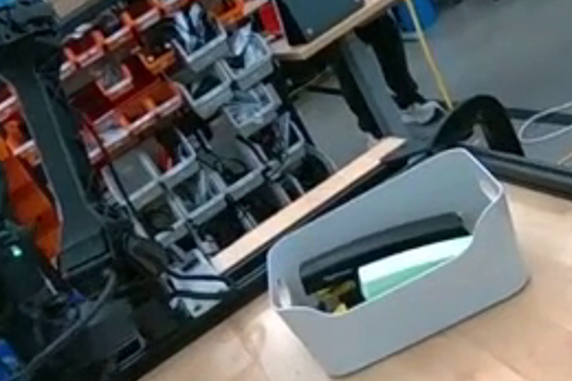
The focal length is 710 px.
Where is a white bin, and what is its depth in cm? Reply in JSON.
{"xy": [348, 338], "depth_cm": 55.7}
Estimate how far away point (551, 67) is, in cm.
312.5
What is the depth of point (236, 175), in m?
2.46
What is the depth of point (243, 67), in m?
2.31
